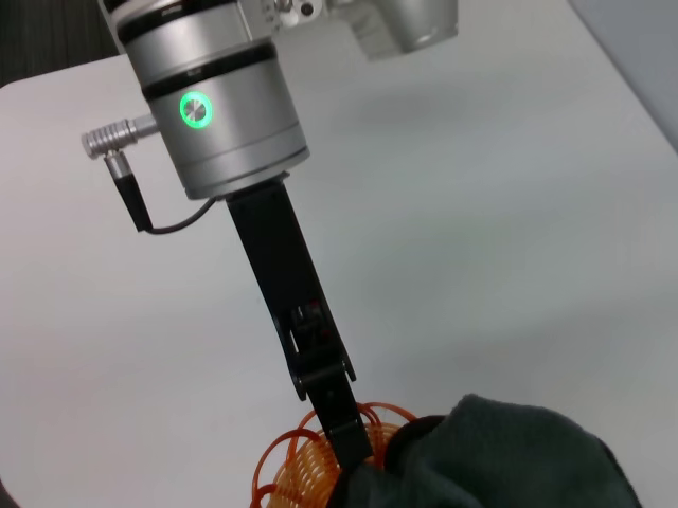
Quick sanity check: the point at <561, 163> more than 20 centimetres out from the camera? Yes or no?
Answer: Yes
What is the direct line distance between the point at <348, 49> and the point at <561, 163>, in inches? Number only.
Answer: 7.5
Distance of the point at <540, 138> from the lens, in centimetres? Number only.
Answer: 50.3
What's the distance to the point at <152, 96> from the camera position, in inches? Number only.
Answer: 8.8
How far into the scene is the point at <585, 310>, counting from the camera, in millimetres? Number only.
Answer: 462
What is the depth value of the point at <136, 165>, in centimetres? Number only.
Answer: 49.9
